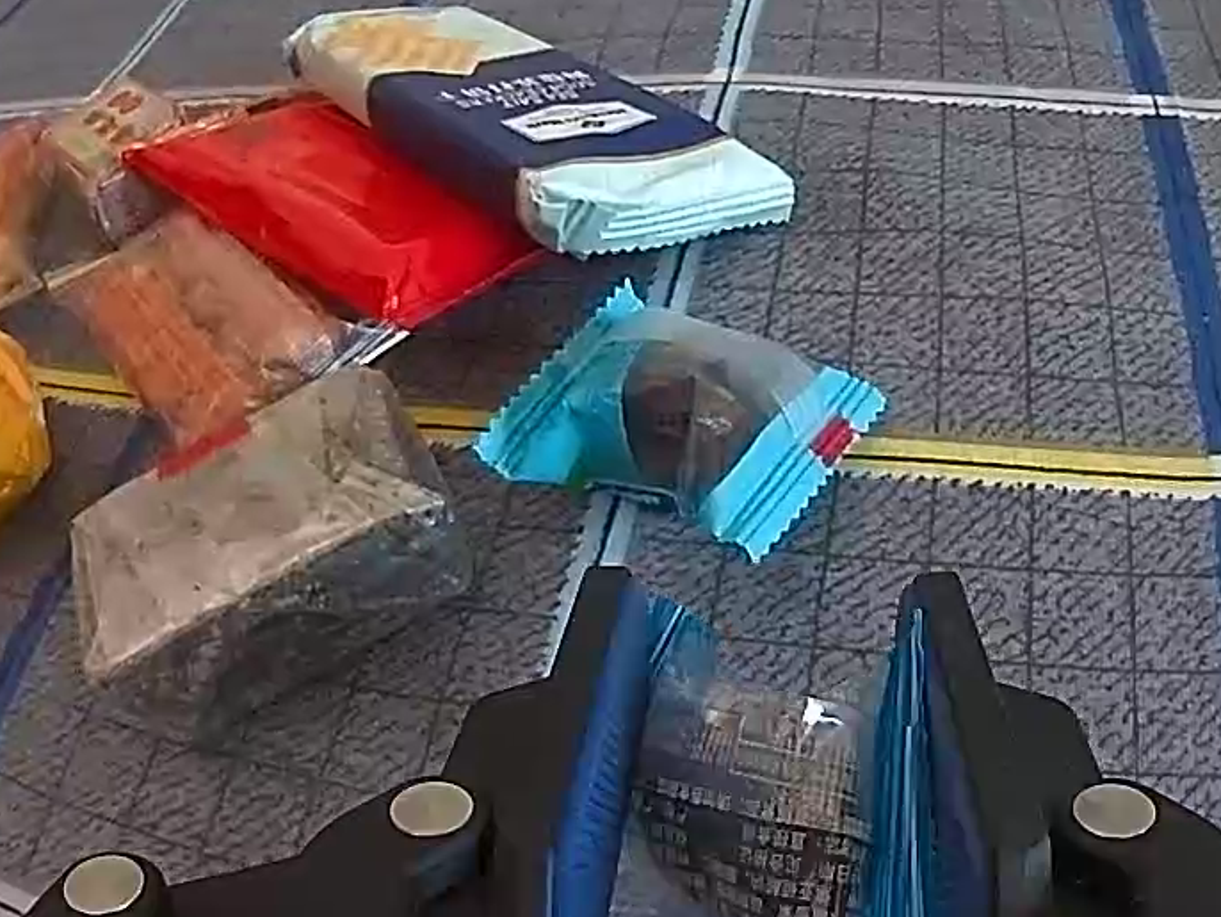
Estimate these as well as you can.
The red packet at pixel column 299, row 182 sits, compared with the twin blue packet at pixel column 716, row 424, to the left in the photo.
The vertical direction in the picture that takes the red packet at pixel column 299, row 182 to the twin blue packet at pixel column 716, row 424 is down.
